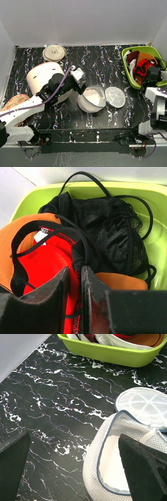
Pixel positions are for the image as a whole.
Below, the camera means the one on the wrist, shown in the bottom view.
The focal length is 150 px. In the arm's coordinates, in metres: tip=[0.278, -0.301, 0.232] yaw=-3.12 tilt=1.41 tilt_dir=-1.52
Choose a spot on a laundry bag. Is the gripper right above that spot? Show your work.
Laundry bag: at (111, 463)
Going straight down, the gripper lands at: (88, 469)
Error right in the image ≈ 0.042 m
Error up in the image ≈ 0.017 m
Image right, in the arm's axes = (cos(yaw), sin(yaw)) = (cos(-3.12), sin(-3.12)) = (-1.000, -0.022)
Image up, in the arm's axes = (-sin(yaw), cos(yaw)) = (0.022, -1.000)
Move = error right × image right + error up × image up = 0.042 × (-1.000, -0.022) + 0.017 × (0.022, -1.000) = (-0.042, -0.018) m
New position = tip + move = (0.278, -0.301) + (-0.042, -0.018) = (0.236, -0.319) m
Length of the move = √((-0.042)² + (-0.018)²) = 0.046 m
Lined up (within 0.02 m)? 0.046 ≥ 0.02, so no
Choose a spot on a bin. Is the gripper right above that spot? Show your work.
Bin: at (111, 354)
Going straight down, the gripper lands at: (88, 469)
Error right in the image ≈ 0.078 m
Error up in the image ≈ 0.329 m
Image right, in the arm's axes = (cos(yaw), sin(yaw)) = (cos(-3.12), sin(-3.12)) = (-1.000, -0.022)
Image up, in the arm's axes = (-sin(yaw), cos(yaw)) = (0.022, -1.000)
Move = error right × image right + error up × image up = 0.078 × (-1.000, -0.022) + 0.329 × (0.022, -1.000) = (-0.071, -0.331) m
New position = tip + move = (0.278, -0.301) + (-0.071, -0.331) = (0.207, -0.632) m
Length of the move = √((-0.071)² + (-0.331)²) = 0.339 m
Lined up (within 0.02 m)? 0.339 ≥ 0.02, so no
